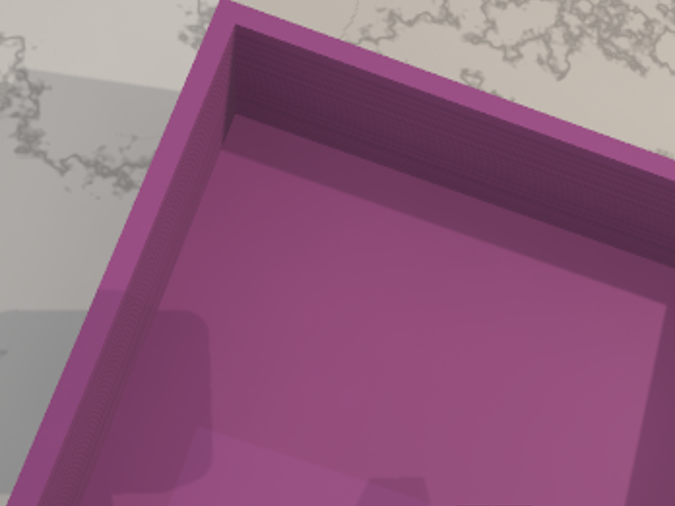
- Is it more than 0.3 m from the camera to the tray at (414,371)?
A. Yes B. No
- B.
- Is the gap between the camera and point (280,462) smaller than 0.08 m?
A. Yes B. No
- B.
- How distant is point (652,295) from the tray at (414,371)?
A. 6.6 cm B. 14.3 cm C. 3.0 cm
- A.
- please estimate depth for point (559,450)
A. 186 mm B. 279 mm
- A.
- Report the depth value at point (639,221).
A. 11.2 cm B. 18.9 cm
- B.
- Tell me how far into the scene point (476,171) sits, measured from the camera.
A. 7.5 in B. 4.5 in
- A.
